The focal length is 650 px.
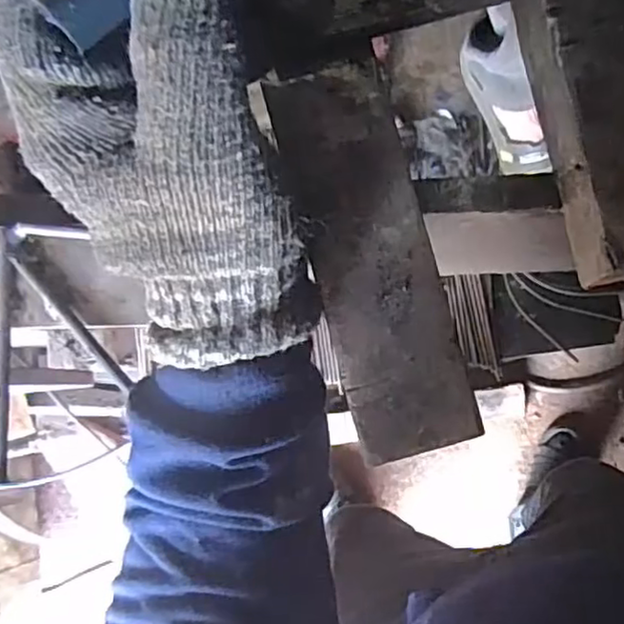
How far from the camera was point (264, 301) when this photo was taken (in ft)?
0.749

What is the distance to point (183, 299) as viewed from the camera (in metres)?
0.227

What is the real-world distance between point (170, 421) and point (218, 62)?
0.424ft

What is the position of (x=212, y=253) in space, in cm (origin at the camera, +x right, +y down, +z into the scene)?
(-2.9, -1.7, 20.8)

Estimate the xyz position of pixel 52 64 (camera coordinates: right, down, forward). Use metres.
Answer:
(-0.071, -0.069, 0.196)

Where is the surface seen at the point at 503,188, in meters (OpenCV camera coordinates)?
(0.092, -0.058, 0.302)

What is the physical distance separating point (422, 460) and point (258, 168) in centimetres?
111.3

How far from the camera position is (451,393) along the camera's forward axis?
0.252 m

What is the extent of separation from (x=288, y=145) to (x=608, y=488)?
56.8 cm

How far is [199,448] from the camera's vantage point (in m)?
0.244

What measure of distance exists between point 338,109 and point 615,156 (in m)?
0.112

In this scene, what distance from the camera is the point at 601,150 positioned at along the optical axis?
0.250 meters

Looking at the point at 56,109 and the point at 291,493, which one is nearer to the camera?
the point at 56,109

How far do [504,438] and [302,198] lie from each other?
40.72 inches

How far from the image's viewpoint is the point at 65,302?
31.8 centimetres

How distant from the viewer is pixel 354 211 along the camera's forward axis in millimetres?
265

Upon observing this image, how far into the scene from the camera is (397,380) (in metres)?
0.256

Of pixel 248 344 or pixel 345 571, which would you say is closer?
pixel 248 344

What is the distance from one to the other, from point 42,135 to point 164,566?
0.165m

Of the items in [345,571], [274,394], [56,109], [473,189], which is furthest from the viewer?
[345,571]

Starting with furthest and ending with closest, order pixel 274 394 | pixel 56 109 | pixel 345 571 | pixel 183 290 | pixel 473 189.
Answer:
pixel 345 571, pixel 473 189, pixel 274 394, pixel 183 290, pixel 56 109

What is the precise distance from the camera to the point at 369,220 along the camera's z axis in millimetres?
264

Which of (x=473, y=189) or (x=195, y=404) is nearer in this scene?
(x=195, y=404)
